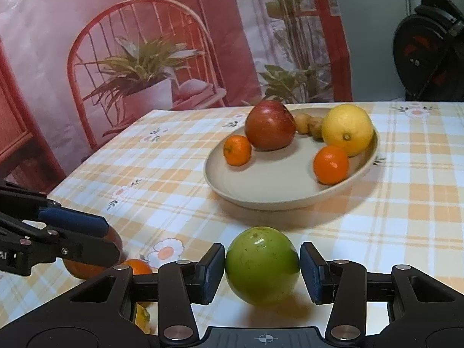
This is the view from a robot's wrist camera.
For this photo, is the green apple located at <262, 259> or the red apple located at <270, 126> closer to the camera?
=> the green apple
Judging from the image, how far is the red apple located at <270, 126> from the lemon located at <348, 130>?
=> 9 centimeters
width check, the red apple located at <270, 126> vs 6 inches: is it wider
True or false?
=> false
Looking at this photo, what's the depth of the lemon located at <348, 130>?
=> 27 centimeters
